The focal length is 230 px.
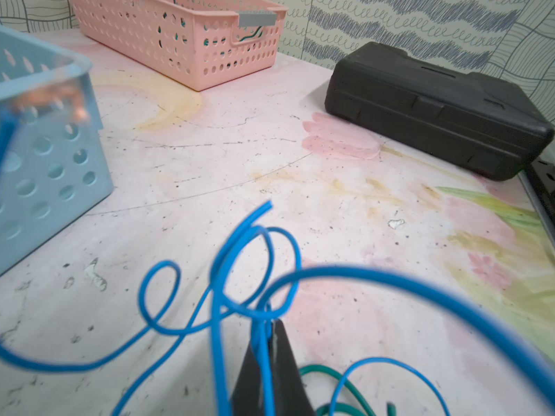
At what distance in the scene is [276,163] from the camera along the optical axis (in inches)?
8.94

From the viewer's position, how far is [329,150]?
262 mm

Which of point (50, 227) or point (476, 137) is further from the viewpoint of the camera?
point (476, 137)

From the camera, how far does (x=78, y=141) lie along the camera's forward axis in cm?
12.4

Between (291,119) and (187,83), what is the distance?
0.477 ft

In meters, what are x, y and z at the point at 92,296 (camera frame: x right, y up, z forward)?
(-0.098, -0.044, 0.120)

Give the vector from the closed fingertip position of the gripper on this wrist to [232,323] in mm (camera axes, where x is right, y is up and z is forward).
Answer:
(-20, -9, 29)

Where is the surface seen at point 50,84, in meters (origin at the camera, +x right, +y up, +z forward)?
(-0.097, 0.049, 0.094)

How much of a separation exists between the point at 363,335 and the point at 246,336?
0.066 metres

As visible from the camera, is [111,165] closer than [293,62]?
Yes

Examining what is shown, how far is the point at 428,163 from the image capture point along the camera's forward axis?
280mm

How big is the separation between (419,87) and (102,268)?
0.333 metres

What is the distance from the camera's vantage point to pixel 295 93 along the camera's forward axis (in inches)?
14.09

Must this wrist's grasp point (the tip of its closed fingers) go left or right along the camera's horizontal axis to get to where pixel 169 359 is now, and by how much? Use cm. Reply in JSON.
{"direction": "left", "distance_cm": 4.7}

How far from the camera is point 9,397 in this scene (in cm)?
9.1

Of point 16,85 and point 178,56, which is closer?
point 16,85

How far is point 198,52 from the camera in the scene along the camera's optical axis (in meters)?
0.266

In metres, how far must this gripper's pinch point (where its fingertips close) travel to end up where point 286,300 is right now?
0.035

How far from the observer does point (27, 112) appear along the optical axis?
3.68 inches

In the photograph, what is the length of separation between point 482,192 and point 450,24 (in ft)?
1.163

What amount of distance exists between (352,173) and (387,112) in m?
0.106

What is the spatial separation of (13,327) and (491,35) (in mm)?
672

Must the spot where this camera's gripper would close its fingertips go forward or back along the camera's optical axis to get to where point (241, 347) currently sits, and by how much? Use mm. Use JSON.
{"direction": "forward", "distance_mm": 22}

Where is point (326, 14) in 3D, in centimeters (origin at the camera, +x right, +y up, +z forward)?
(10.4, 38.7, 49.4)

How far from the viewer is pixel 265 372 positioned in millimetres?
73

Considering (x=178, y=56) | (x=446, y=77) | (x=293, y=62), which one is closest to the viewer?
(x=178, y=56)

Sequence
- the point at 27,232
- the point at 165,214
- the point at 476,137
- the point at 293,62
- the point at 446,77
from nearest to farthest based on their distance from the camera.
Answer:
the point at 27,232, the point at 165,214, the point at 476,137, the point at 446,77, the point at 293,62
